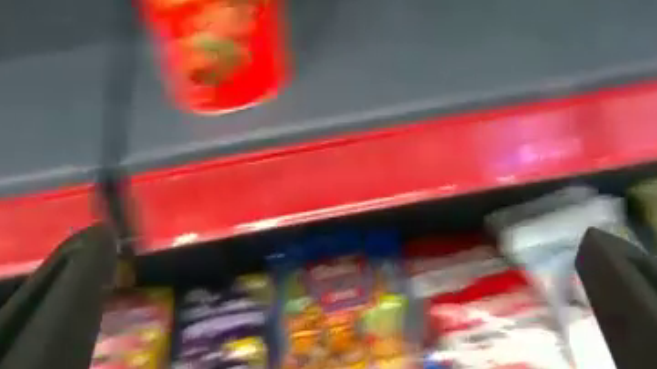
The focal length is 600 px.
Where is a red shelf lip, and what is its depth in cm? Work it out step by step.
Position in the image: (632, 125)
Opposite edges: (508, 108), (521, 182)
Apparent size = sqrt((521 - 508)^2 + (182 - 108)^2) = 75 px
Real size ≈ 4.6 cm
Distance = focal length * real size / apparent size = 600 * 4.6 / 75 = 36.8 cm
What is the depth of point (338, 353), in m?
0.65
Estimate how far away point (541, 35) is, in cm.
36.2
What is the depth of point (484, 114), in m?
0.34
